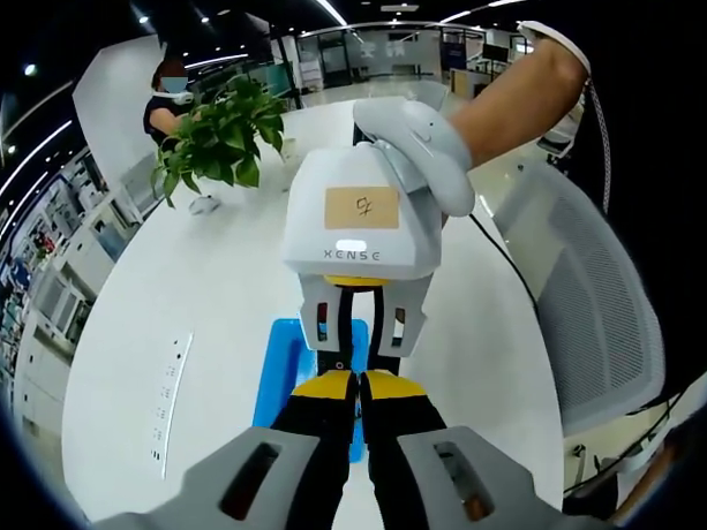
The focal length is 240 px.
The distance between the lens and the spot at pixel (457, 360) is 27.9 centimeters.
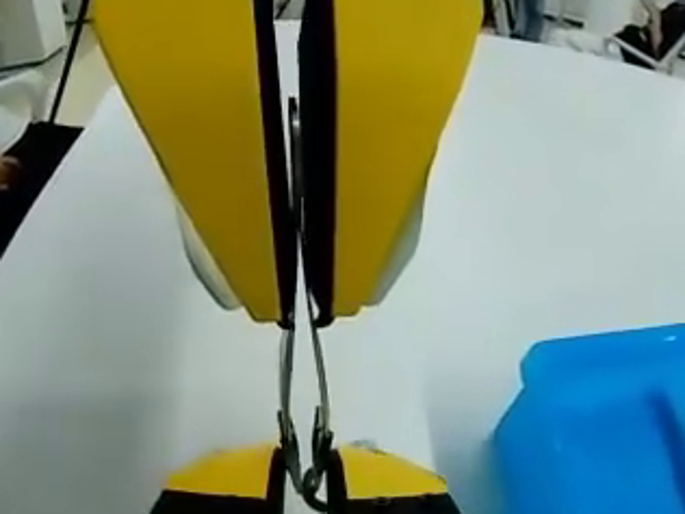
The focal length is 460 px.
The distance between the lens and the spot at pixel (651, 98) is 52.6 centimeters.
